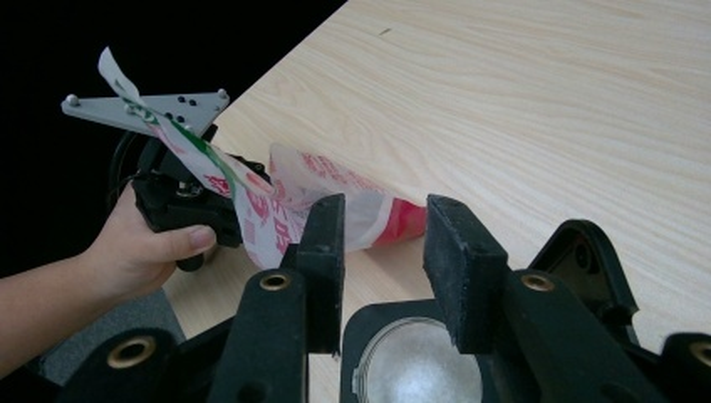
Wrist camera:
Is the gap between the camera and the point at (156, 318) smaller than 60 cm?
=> no
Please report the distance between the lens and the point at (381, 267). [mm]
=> 289
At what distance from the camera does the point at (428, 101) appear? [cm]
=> 36
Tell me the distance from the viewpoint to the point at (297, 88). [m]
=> 0.45
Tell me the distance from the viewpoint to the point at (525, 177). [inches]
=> 11
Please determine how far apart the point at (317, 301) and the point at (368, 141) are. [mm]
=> 299
